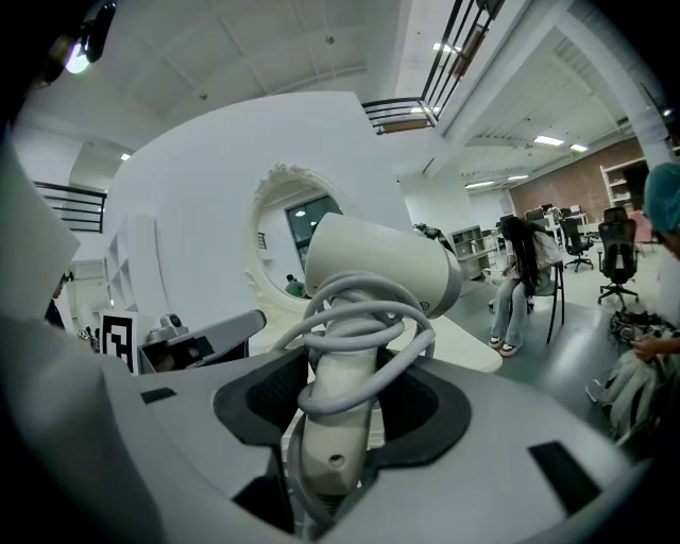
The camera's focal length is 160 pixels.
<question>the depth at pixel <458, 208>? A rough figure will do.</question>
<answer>Somewhere near 123 inches.</answer>
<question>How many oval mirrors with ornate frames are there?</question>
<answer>There is one oval mirror with an ornate frame.</answer>
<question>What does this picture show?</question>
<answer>A gripper holds a pale hair dryer with its cord wrapped around it, in front of a white table with an ornate mirror, in a large room with people and office chairs in the background.</answer>
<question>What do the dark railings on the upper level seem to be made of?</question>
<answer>Dark-painted metal.</answer>
